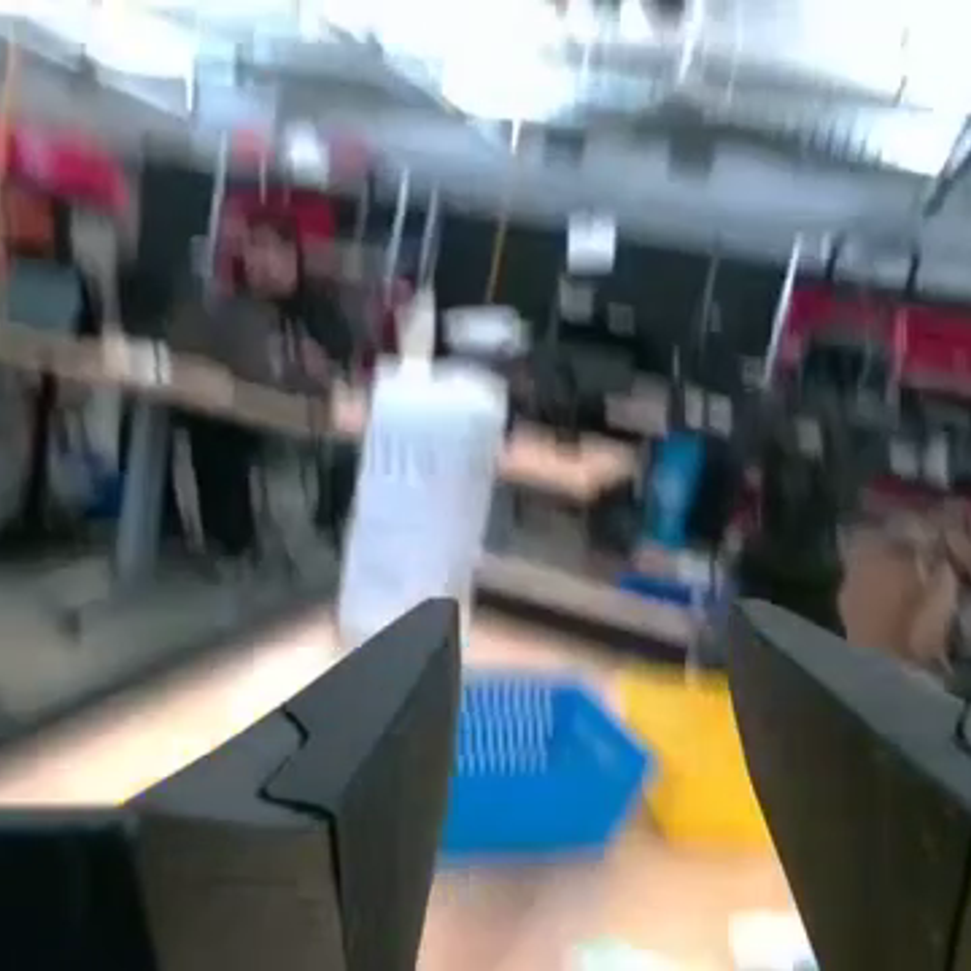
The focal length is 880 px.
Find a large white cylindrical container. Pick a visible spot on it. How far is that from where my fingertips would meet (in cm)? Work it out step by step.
Where the fingertips would meet: at (600, 646), depth: about 11.0 cm
Large white cylindrical container: at (438, 403), depth: about 65.8 cm
Forward = object depth - fingertip depth = 65.8 - 11.0 = 54.8 cm
Right of the fingertips: about -7.1 cm
Down from the fingertips: about -8.7 cm
Distance = sqrt(forward^2 + right^2 + down^2) = sqrt(54.8^2 + (-7.1)^2 + (-8.7)^2) = 55.9 cm
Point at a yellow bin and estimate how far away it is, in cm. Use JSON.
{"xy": [678, 710], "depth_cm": 59.8}
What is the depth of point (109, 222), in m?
3.279
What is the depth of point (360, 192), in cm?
381.7
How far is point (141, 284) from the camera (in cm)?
280.6
